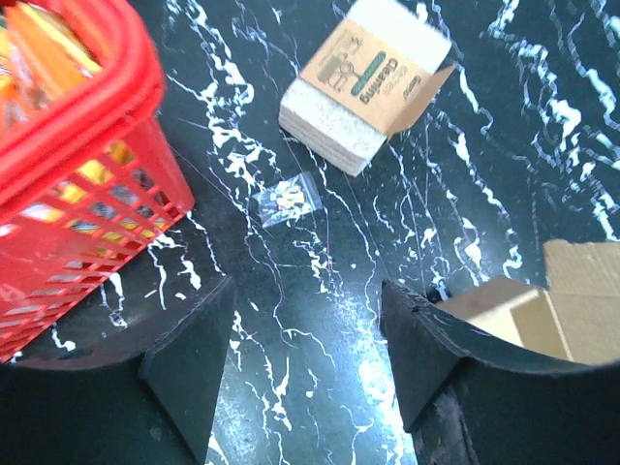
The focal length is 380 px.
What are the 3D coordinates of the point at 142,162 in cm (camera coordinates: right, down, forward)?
(-9.3, -4.1, 20.8)

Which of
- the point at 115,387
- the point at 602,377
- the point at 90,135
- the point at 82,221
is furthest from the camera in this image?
the point at 82,221

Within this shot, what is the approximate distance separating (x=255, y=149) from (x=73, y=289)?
0.670 ft

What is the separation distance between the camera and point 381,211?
37.9 cm

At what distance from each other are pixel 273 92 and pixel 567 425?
1.296 ft

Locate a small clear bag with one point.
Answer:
(288, 199)

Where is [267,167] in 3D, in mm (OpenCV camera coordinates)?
(-44, -69, 380)

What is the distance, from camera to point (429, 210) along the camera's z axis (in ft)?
1.251

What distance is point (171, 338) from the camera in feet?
0.287

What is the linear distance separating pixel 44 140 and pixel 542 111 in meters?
0.451

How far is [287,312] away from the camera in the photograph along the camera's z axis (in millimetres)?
359

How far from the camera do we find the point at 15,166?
124 mm

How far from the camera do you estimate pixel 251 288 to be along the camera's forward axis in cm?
36.1

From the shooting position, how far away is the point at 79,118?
0.128 metres

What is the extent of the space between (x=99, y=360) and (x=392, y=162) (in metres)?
0.355

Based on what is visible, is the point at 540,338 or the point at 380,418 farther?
the point at 380,418

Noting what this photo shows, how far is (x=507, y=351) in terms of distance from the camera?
2.96 inches

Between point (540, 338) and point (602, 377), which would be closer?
point (602, 377)
